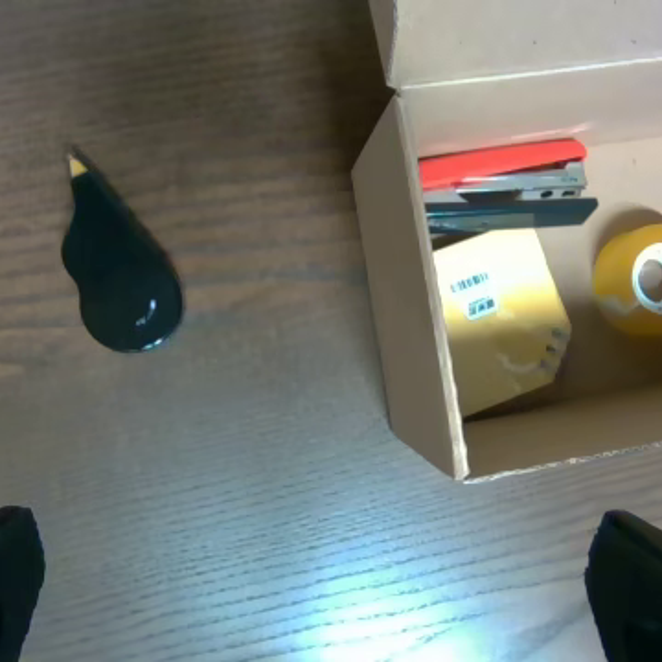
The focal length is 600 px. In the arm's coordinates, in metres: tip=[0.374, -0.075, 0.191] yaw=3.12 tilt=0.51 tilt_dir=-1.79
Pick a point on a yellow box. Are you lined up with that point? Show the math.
Yellow box: pixel (504, 322)
Where the gripper would land: (262, 416)
Offset right in the image ≈ 0.116 m
Offset up in the image ≈ 0.048 m
Image right, in the arm's axes = (cos(yaw), sin(yaw)) = (cos(3.12), sin(3.12)) = (-1.000, 0.022)
Image up, in the arm's axes = (-sin(yaw), cos(yaw)) = (-0.022, -1.000)
Move = offset right * image right + offset up * image up = 0.116 * (-1.000, 0.022) + 0.048 * (-0.022, -1.000) = (-0.117, -0.045) m
Target = tip + move = (0.374, -0.075) + (-0.117, -0.045) = (0.257, -0.120) m
Length of the move = sqrt((-0.117)^2 + (-0.045)^2) = 0.125 m
Lined up (within 0.02 m)? 0.125 >= 0.02, so no
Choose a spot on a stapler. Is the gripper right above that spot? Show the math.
Stapler: pixel (504, 175)
Where the gripper would land: (262, 416)
Offset right in the image ≈ 0.112 m
Offset up in the image ≈ 0.117 m
Image right, in the arm's axes = (cos(yaw), sin(yaw)) = (cos(3.12), sin(3.12)) = (-1.000, 0.022)
Image up, in the arm's axes = (-sin(yaw), cos(yaw)) = (-0.022, -1.000)
Move = offset right * image right + offset up * image up = 0.112 * (-1.000, 0.022) + 0.117 * (-0.022, -1.000) = (-0.115, -0.115) m
Target = tip + move = (0.374, -0.075) + (-0.115, -0.115) = (0.259, -0.190) m
Length of the move = sqrt((-0.115)^2 + (-0.115)^2) = 0.163 m
Lined up (within 0.02 m)? 0.163 >= 0.02, so no
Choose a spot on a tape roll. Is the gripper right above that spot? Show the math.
Tape roll: pixel (653, 278)
Where the gripper would land: (262, 416)
Offset right in the image ≈ 0.197 m
Offset up in the image ≈ 0.071 m
Image right, in the arm's axes = (cos(yaw), sin(yaw)) = (cos(3.12), sin(3.12)) = (-1.000, 0.022)
Image up, in the arm's axes = (-sin(yaw), cos(yaw)) = (-0.022, -1.000)
Move = offset right * image right + offset up * image up = 0.197 * (-1.000, 0.022) + 0.071 * (-0.022, -1.000) = (-0.199, -0.067) m
Target = tip + move = (0.374, -0.075) + (-0.199, -0.067) = (0.175, -0.142) m
Length of the move = sqrt((-0.199)^2 + (-0.067)^2) = 0.210 m
Lined up (within 0.02 m)? 0.210 >= 0.02, so no
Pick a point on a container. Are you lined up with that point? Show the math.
Container: pixel (425, 350)
Where the gripper would land: (262, 416)
Offset right in the image ≈ 0.055 m
Offset up in the image ≈ 0.033 m
Image right, in the arm's axes = (cos(yaw), sin(yaw)) = (cos(3.12), sin(3.12)) = (-1.000, 0.022)
Image up, in the arm's axes = (-sin(yaw), cos(yaw)) = (-0.022, -1.000)
Move = offset right * image right + offset up * image up = 0.055 * (-1.000, 0.022) + 0.033 * (-0.022, -1.000) = (-0.056, -0.032) m
Target = tip + move = (0.374, -0.075) + (-0.056, -0.032) = (0.318, -0.107) m
Length of the move = sqrt((-0.056)^2 + (-0.032)^2) = 0.064 m
Lined up (within 0.02 m)? 0.064 >= 0.02, so no
